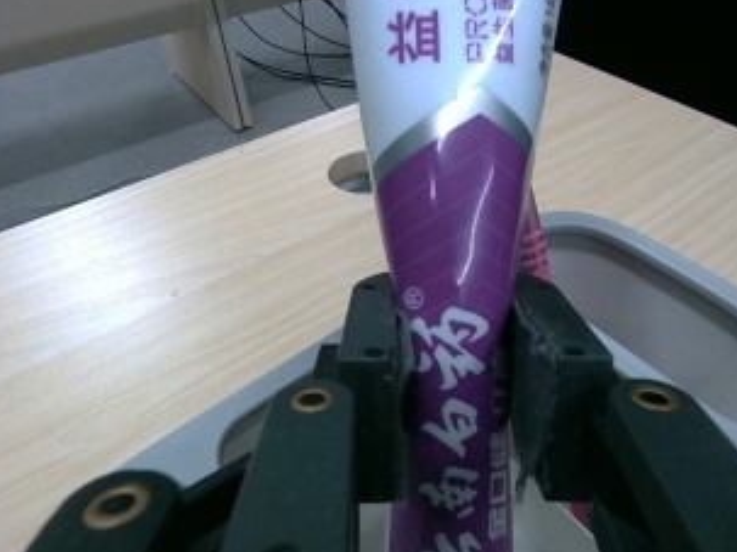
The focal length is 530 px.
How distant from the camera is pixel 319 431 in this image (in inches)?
2.54

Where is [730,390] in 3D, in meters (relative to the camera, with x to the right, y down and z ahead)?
(0.082, 0.026, 0.112)

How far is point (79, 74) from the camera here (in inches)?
74.98

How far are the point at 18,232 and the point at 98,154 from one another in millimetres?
1366

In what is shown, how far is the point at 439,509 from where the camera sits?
85 mm

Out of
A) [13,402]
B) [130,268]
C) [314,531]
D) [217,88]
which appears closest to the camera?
[314,531]

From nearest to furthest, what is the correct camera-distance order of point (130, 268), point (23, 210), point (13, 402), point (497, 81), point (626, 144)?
1. point (497, 81)
2. point (13, 402)
3. point (130, 268)
4. point (626, 144)
5. point (23, 210)

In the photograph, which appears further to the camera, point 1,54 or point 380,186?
point 1,54

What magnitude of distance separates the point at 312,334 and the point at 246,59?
1.83 meters

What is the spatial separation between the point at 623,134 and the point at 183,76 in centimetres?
171.6

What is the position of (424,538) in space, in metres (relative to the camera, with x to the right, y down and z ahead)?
(0.009, 0.044, 0.087)

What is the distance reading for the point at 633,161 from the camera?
34.9 cm

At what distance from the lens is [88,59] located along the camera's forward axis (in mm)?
1987

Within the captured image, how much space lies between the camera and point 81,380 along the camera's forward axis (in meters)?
0.25

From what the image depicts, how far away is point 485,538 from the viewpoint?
0.09 meters

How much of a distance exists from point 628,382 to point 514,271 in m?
0.03

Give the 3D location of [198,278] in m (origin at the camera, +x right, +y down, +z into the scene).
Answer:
(-0.091, 0.001, 0.292)

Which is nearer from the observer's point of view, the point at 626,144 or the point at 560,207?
the point at 560,207

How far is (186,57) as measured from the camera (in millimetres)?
1682

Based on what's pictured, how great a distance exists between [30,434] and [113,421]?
3.3cm

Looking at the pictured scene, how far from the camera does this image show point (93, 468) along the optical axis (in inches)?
8.62

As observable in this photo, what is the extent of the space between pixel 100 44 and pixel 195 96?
48.3 cm

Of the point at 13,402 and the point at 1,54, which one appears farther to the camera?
the point at 1,54
